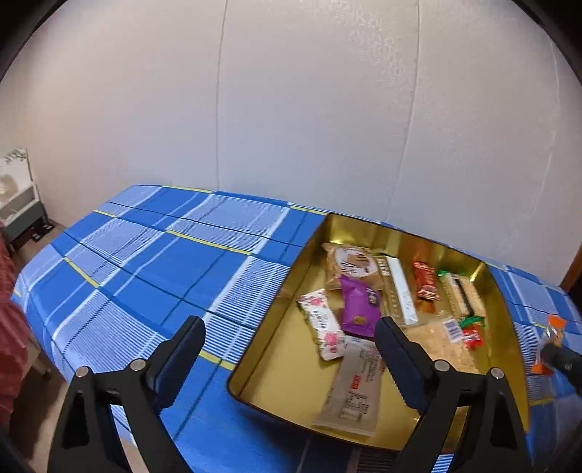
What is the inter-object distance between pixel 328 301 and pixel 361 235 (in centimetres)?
12.3

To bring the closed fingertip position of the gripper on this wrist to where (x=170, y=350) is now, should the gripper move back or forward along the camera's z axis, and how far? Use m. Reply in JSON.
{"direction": "back", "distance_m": 0.057}

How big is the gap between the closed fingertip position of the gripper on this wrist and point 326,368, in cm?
9.4

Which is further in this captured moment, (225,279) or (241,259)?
(241,259)

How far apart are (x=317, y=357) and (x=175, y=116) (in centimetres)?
56.8

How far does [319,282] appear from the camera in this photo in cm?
27.3

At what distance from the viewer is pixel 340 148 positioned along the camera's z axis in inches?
15.10

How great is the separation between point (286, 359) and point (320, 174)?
1.156 ft

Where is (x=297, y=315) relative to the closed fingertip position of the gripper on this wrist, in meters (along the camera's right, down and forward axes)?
(0.009, 0.030, 0.100)

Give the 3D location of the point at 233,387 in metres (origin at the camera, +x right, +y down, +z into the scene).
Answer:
(-0.037, 0.089, 0.127)

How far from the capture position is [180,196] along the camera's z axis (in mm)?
449

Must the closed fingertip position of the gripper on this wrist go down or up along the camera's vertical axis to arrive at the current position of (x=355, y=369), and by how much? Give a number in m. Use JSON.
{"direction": "down", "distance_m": 0.063}

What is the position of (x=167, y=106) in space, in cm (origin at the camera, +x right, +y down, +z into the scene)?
(-30.1, -36.4, 40.0)

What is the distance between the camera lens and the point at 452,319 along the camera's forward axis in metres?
0.185

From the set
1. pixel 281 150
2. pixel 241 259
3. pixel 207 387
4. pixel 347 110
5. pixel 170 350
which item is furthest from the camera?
pixel 281 150

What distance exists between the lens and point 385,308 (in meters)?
0.240

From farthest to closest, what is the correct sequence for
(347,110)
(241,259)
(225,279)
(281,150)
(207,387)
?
1. (281,150)
2. (347,110)
3. (241,259)
4. (225,279)
5. (207,387)

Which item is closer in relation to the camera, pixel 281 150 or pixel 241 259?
pixel 241 259

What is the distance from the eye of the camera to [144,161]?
50.5 centimetres

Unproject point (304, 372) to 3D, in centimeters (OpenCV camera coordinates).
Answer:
(1.3, 10.6, 18.0)

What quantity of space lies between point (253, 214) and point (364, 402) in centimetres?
34.2

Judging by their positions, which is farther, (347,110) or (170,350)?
(347,110)

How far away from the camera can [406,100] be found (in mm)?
291

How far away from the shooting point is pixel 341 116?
34.6 cm

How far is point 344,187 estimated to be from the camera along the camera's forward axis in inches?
16.69

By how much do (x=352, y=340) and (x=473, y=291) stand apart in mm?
204

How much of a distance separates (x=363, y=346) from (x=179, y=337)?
0.524ft
